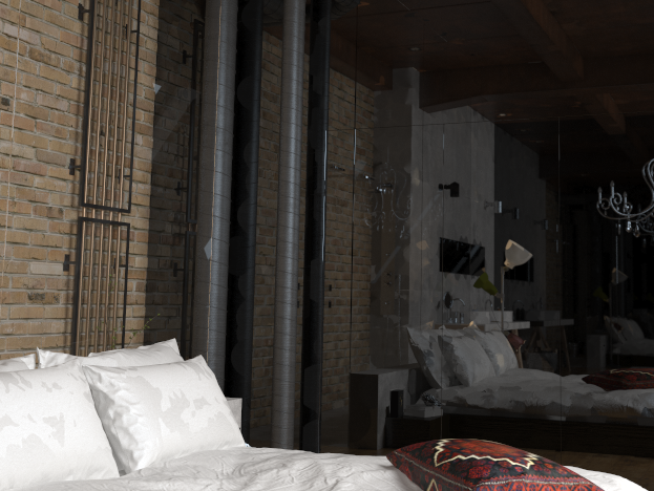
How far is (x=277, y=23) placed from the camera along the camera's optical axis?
19.0 ft

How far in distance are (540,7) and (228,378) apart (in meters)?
2.86

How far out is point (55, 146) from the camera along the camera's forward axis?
3790 millimetres

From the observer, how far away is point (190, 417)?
3541 mm

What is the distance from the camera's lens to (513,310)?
5.03m

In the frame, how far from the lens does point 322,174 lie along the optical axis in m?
5.58

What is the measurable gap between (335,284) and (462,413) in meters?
1.05

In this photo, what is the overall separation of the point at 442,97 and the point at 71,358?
2.70 metres

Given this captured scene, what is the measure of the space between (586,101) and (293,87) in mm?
1684

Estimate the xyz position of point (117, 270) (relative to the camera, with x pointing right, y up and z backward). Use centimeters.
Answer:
(-91, -11, -415)

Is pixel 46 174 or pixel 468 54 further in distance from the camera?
pixel 468 54

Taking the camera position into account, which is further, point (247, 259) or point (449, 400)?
point (247, 259)

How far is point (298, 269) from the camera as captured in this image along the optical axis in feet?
18.4

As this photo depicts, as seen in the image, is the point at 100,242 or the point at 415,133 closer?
the point at 100,242

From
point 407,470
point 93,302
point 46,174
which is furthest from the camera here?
point 93,302

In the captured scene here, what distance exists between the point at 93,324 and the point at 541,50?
2784 millimetres

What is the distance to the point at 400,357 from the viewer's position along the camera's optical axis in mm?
5298

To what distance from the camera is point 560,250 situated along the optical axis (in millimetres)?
4946

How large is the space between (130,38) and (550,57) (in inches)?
89.3

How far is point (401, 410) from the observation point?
17.3 feet

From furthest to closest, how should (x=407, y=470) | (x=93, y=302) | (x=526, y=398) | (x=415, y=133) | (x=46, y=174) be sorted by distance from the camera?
(x=415, y=133), (x=526, y=398), (x=93, y=302), (x=46, y=174), (x=407, y=470)

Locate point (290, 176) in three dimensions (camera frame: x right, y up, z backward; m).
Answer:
(-0.21, 0.40, -5.41)

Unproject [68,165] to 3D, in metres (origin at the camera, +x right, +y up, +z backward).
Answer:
(-1.05, 0.33, -3.86)
